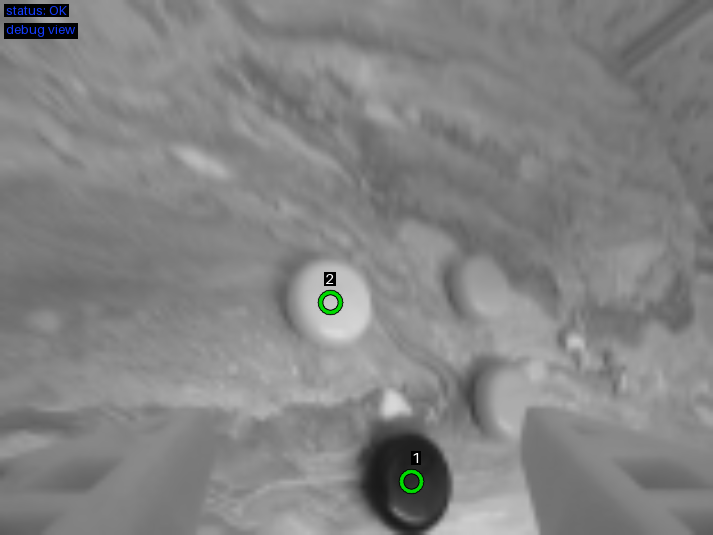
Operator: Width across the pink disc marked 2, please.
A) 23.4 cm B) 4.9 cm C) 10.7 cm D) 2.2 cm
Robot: B
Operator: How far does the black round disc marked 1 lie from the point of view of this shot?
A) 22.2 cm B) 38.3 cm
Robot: A
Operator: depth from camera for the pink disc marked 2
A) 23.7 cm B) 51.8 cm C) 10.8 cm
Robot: A
